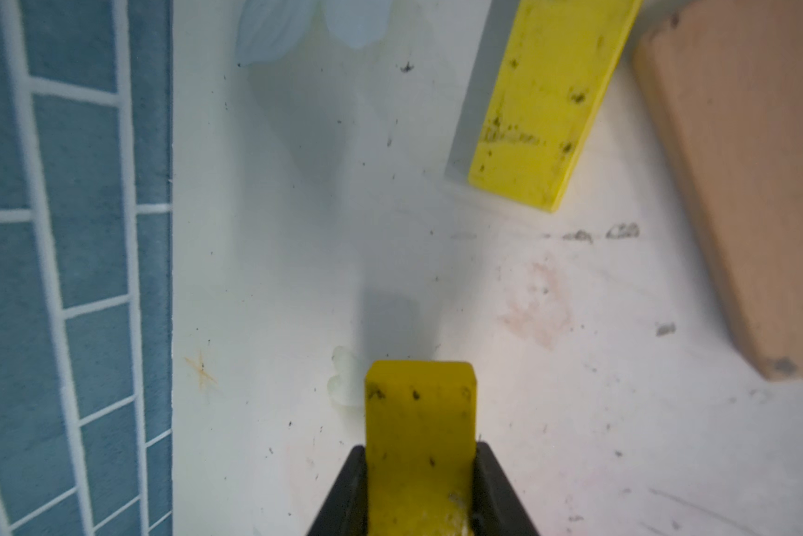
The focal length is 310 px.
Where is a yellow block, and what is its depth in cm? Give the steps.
Pixel: (572, 26)
Edge pixels: (500, 65), (601, 100)
Span in the image = √((601 - 500)² + (100 - 65)²) = 107 px
Actual span ≈ 3.0 cm
Depth = focal length · actual span / span in the image = 310 · 3.0 / 107 = 8.7 cm
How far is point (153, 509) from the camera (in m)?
0.333
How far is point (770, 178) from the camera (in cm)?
7.6
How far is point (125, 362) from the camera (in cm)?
25.2
